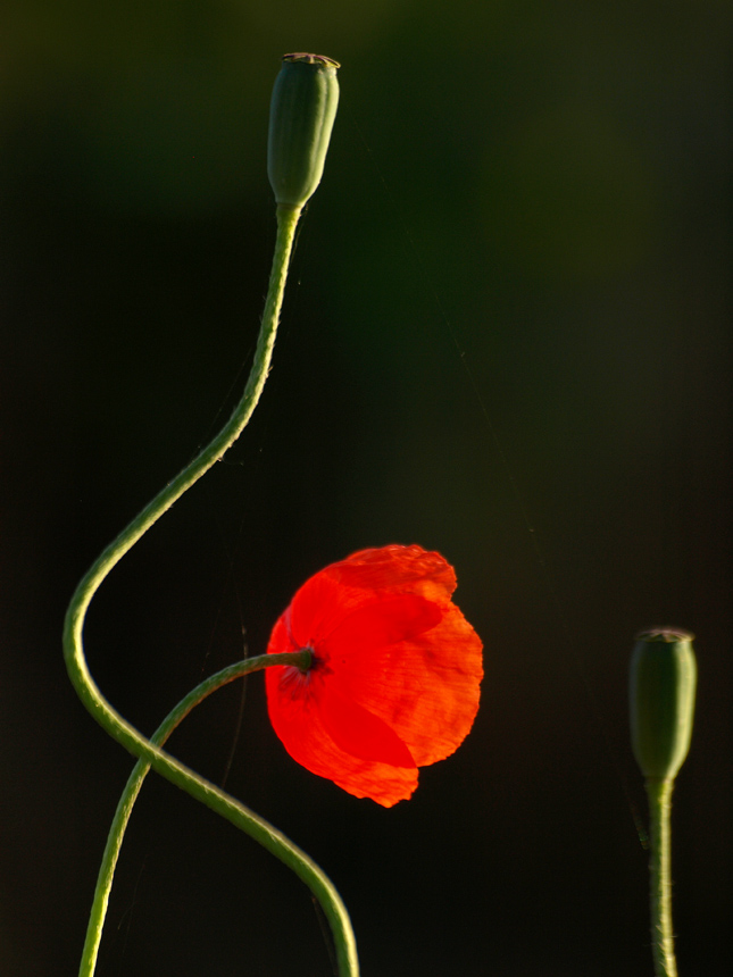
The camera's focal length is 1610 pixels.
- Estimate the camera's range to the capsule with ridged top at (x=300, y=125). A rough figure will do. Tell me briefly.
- Around 206 mm.
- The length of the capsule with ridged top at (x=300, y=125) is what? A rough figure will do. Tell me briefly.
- 20 mm or so.
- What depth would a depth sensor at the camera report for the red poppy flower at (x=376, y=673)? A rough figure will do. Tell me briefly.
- 218 mm from the camera.
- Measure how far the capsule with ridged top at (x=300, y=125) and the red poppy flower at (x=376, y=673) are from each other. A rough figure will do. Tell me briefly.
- Best guess: 73 mm.
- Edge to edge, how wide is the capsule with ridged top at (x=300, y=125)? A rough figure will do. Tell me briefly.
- Looks like 8 mm.
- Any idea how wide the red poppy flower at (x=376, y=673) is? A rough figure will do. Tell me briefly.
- That'd be about 34 mm.
